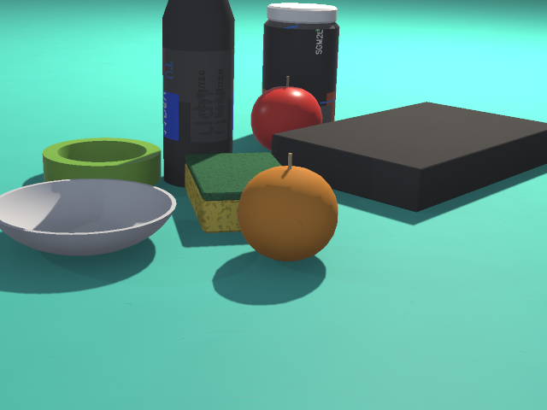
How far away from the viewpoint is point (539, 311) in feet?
1.632

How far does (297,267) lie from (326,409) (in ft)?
0.567

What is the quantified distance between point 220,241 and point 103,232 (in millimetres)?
98

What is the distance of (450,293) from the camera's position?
51.9cm

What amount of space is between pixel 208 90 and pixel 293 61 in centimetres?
19.3

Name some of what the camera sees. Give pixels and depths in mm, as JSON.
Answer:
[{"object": "jar", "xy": [302, 51], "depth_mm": 858}]

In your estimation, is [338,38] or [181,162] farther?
[338,38]

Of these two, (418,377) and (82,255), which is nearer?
(418,377)

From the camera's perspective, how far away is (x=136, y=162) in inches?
27.42

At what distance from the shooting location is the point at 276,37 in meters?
0.863

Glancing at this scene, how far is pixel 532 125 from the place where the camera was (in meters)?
0.833

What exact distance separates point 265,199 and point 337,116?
50.6 centimetres

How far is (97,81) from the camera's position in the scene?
1205 millimetres

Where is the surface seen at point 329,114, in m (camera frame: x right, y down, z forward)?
(0.059, -0.096, 0.894)

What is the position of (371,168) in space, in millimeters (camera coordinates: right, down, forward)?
(80, -30, 692)

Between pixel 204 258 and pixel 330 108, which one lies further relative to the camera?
pixel 330 108

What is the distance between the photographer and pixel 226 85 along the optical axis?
70.2 centimetres

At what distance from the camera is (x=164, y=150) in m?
0.724
